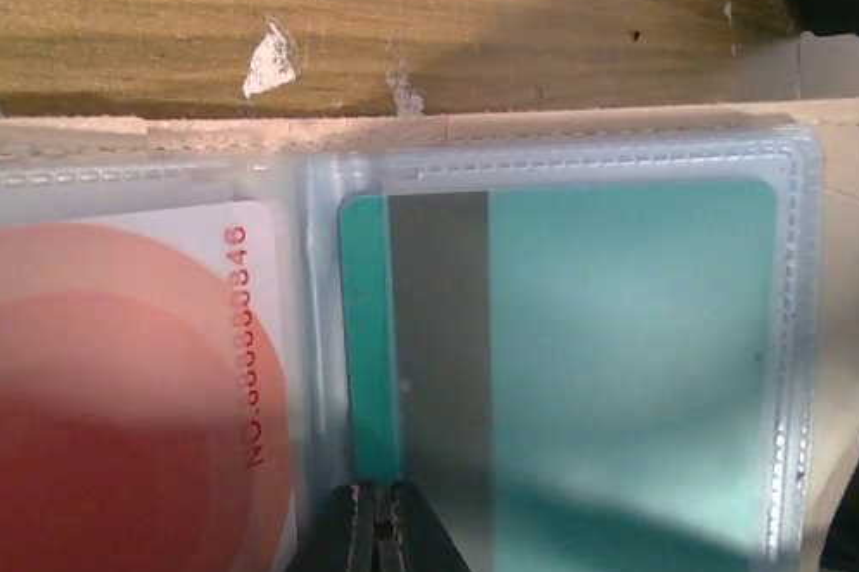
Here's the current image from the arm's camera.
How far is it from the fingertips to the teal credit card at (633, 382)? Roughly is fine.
4 cm.
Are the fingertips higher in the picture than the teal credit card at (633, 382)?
No.
